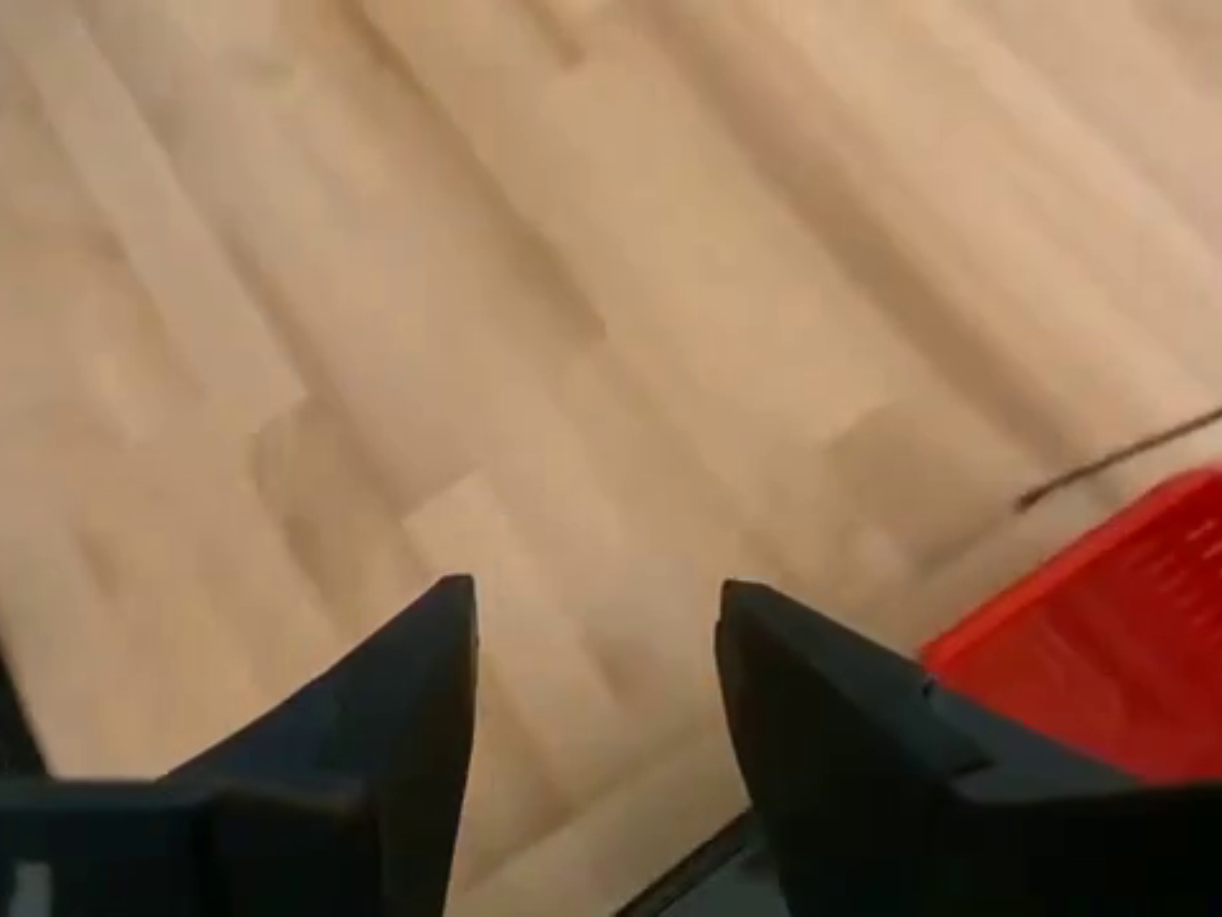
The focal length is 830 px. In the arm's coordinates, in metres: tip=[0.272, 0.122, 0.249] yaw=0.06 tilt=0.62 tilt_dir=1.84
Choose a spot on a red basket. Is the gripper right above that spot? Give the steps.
Red basket: at (1159, 650)
Spot straight below the gripper: (645, 653)
Gap right in the image ≈ 0.197 m
Gap up in the image ≈ -0.002 m
Image right, in the arm's axes = (cos(yaw), sin(yaw)) = (cos(0.06), sin(0.06)) = (0.998, 0.060)
Image up, in the arm's axes = (-sin(yaw), cos(yaw)) = (-0.060, 0.998)
Move = gap right · image right + gap up · image up = 0.197 · (0.998, 0.060) + (-0.002) · (-0.060, 0.998) = (0.197, 0.010) m
Target = tip + move = (0.272, 0.122) + (0.197, 0.010) = (0.469, 0.132) m
Distance to move = √(0.197² + 0.010²) = 0.197 m
Lined up (within 0.02 m)? 0.197 ≥ 0.02, so no
